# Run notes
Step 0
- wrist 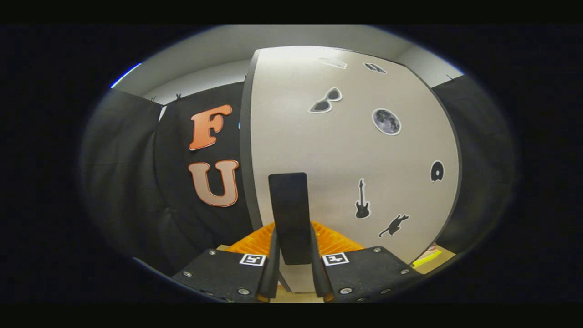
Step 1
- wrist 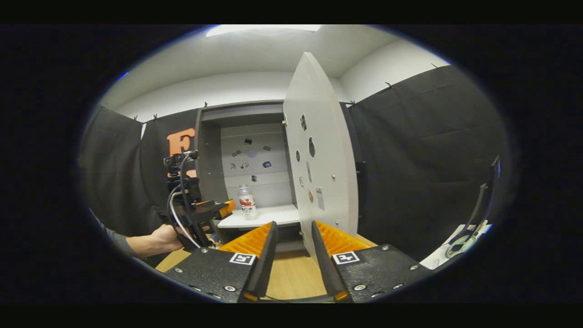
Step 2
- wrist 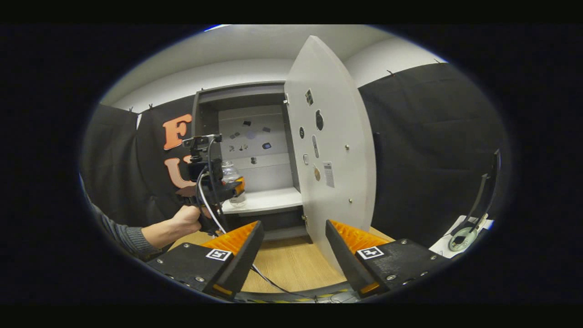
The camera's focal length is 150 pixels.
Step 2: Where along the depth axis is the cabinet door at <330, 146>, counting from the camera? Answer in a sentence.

Along the camera's viewing axis, the cabinet door at <330, 146> is 24.9 centimeters out.

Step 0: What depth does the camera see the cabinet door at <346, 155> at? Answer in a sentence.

The depth of the cabinet door at <346, 155> is 15.7 centimeters.

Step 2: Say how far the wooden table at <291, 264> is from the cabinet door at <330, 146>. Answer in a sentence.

The actual distance between the wooden table at <291, 264> and the cabinet door at <330, 146> is close to 65.3 centimeters.

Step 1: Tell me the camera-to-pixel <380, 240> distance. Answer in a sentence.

The camera sees pixel <380, 240> at a depth of 93.0 centimeters.

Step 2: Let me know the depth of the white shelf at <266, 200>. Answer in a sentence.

From where the picture was taken, the white shelf at <266, 200> is about 65.0 centimeters away.

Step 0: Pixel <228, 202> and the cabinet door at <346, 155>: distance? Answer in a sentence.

Taking depth into account, pixel <228, 202> and the cabinet door at <346, 155> are 73.1 centimeters apart.

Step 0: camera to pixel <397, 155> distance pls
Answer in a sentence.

Seen from the camera, pixel <397, 155> lies at a depth of 15.2 centimeters.

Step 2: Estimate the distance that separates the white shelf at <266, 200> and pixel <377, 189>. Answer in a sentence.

Going straight from the white shelf at <266, 200> to pixel <377, 189> covers 90.8 centimeters.

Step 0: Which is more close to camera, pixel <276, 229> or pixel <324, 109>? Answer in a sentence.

In the comparison between pixel <276, 229> and pixel <324, 109>, the closer to the camera is pixel <276, 229>.

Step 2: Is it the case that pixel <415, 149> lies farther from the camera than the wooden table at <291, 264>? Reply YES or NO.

YES

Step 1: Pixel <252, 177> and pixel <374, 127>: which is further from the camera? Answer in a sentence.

Seen from the camera, of pixel <252, 177> and pixel <374, 127> the further one is pixel <374, 127>.

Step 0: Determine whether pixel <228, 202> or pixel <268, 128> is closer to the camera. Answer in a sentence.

Comparing pixel <228, 202> with pixel <268, 128>, the nearer to the camera is pixel <268, 128>.

